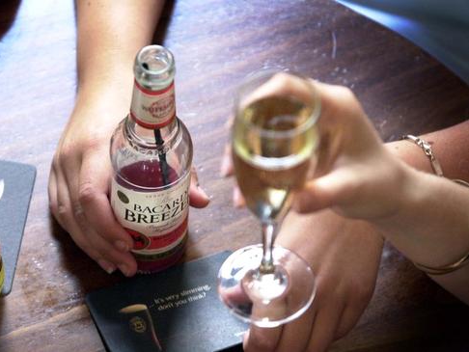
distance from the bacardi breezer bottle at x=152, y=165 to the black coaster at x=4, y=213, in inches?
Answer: 5.9 inches
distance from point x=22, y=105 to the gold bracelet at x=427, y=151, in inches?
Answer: 13.4 inches
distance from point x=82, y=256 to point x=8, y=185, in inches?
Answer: 3.6 inches
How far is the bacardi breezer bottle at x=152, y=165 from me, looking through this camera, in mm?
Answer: 923 millimetres
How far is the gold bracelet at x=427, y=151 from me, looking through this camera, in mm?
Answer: 1001 millimetres
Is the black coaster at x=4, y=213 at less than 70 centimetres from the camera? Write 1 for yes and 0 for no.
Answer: 0
